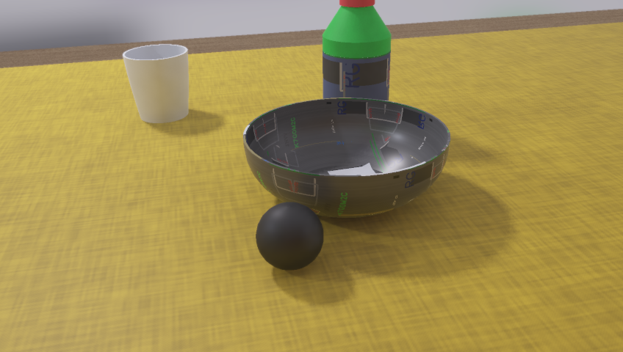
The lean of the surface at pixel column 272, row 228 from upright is 41°.
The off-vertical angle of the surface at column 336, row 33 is 34°.
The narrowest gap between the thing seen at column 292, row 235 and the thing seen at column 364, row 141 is 0.9 cm.
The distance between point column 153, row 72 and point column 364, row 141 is 21.3 cm.
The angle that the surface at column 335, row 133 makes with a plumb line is 37°.
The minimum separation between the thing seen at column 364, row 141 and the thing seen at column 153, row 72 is 14.6 cm.
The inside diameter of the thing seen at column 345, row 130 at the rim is 14.0 cm.
